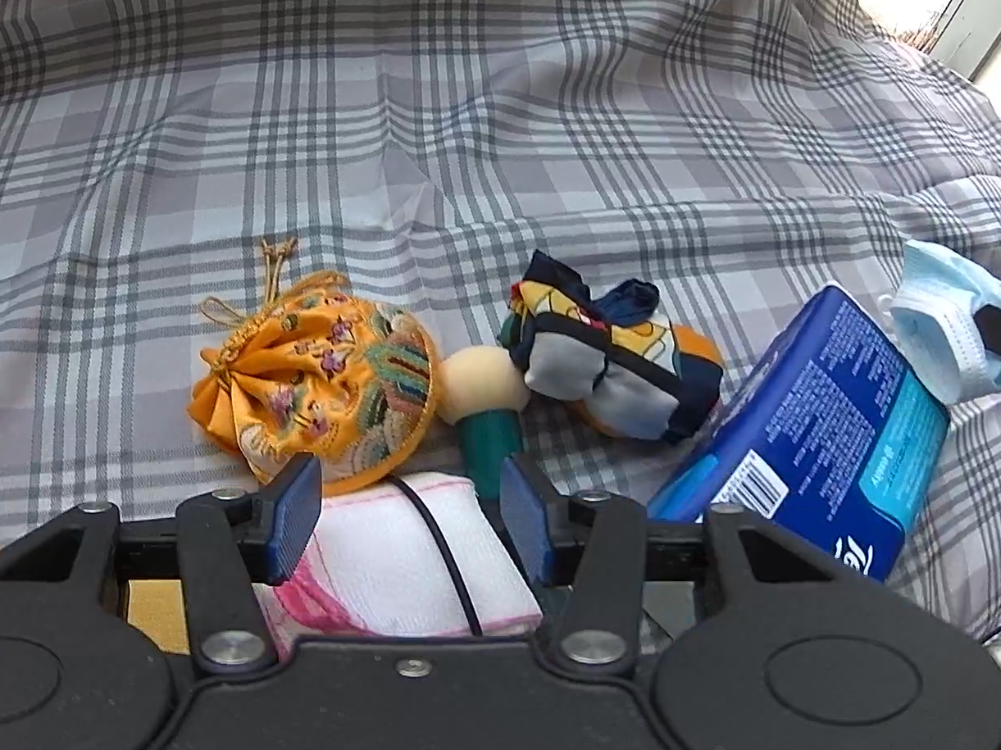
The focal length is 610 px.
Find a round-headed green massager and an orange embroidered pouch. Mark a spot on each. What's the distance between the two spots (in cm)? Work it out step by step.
Round-headed green massager: at (485, 397), depth ≈ 22.1 cm
Orange embroidered pouch: at (321, 381), depth ≈ 20.0 cm
Gap across the image ≈ 5.7 cm
Depth gap = 22.1 - 20.0 = 2.1 cm
Distance = √(gap across the image² + depth gap²) = √(5.7² + 2.1²) = 6.1 cm
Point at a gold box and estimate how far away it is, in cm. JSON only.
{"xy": [153, 602], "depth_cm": 16.0}
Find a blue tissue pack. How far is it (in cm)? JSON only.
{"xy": [813, 430], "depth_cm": 19.4}
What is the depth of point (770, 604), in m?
0.06
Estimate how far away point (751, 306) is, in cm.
29.9
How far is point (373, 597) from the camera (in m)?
0.16
